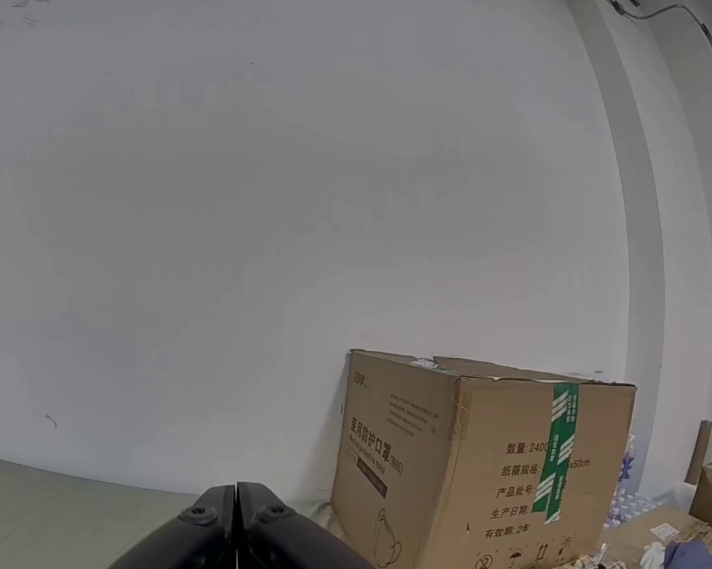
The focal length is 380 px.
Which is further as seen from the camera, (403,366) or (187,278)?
(187,278)

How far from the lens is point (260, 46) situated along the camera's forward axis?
1.205 meters

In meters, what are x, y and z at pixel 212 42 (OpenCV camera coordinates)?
(-0.450, -0.890, 1.155)

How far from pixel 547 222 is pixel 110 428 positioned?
1.756 m

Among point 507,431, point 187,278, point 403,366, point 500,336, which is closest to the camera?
point 507,431

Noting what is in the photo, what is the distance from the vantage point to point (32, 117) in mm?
930

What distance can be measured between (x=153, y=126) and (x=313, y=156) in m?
0.534

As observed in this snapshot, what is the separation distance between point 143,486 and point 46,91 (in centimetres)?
143.3

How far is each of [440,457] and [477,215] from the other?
0.981 meters

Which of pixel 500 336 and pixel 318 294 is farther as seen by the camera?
pixel 500 336

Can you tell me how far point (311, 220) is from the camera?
1.188m

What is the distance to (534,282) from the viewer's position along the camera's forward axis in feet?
4.709

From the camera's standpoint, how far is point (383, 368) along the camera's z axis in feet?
3.033

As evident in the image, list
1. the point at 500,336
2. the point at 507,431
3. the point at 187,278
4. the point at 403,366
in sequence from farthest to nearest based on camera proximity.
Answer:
the point at 500,336 → the point at 187,278 → the point at 403,366 → the point at 507,431

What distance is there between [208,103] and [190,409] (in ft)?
3.253

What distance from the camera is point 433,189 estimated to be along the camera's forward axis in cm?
133.0

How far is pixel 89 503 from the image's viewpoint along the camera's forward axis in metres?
0.729

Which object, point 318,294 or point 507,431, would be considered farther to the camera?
point 318,294

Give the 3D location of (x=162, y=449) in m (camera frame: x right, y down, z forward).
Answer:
(-0.560, 0.498, 0.975)

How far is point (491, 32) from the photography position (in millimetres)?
1547

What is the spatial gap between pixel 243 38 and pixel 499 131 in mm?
1033

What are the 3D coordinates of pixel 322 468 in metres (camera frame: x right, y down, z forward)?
(-0.083, 0.580, 1.128)

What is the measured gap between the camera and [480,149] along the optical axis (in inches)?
55.78
